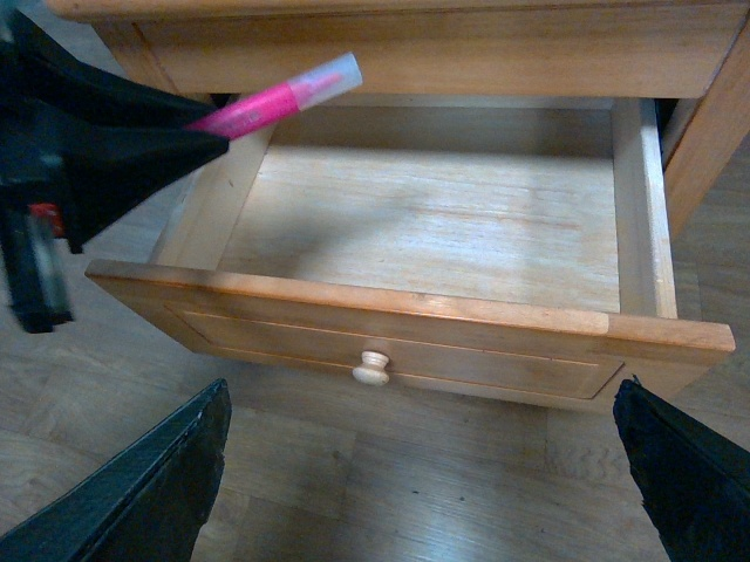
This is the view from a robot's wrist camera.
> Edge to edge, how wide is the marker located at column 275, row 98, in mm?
16 mm
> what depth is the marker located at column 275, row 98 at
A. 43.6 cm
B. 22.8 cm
B
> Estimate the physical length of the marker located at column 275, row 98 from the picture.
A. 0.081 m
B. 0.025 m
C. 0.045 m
A
